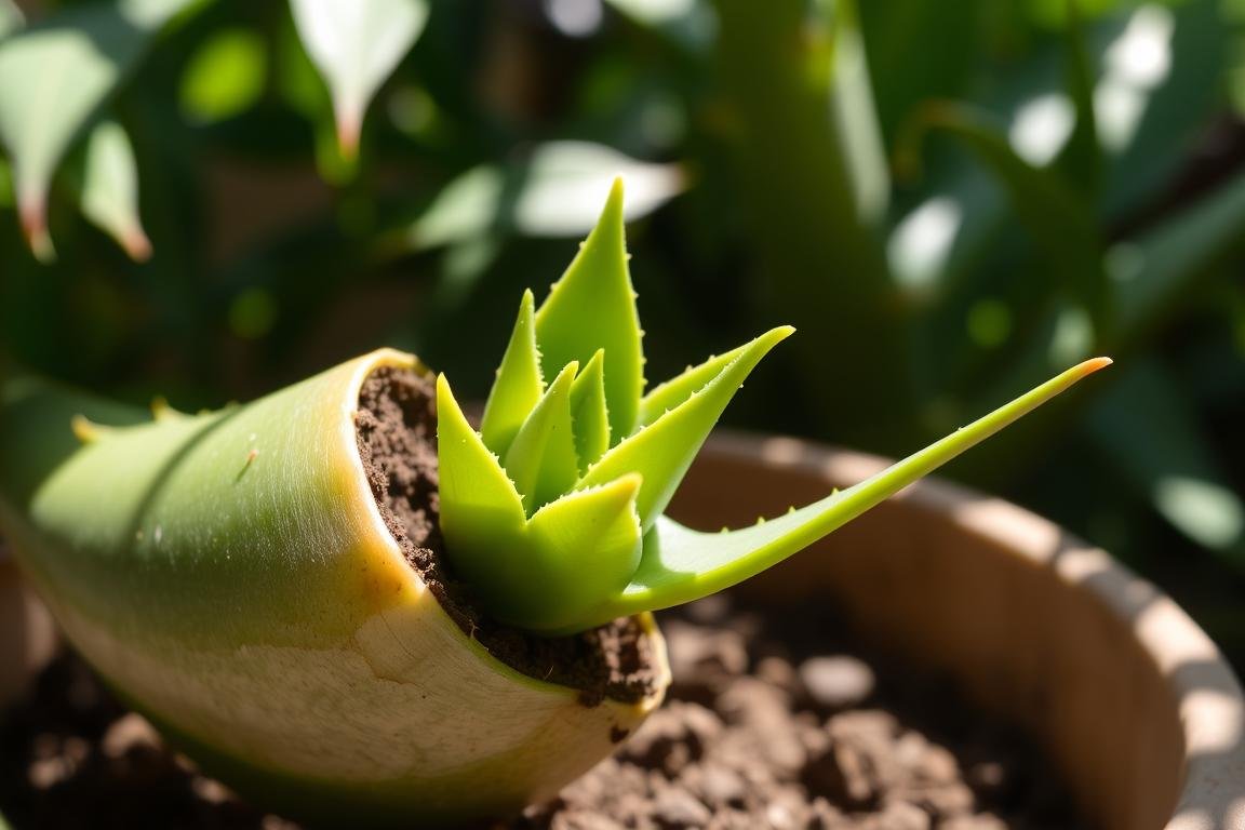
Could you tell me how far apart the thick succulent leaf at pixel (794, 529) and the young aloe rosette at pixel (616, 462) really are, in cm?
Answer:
4.4 cm.
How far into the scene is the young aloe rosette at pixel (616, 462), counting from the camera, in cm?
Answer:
39.9 cm.
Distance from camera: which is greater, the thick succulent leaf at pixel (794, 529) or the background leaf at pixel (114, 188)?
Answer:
The background leaf.
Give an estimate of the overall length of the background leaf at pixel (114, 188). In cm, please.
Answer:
3.8 cm.
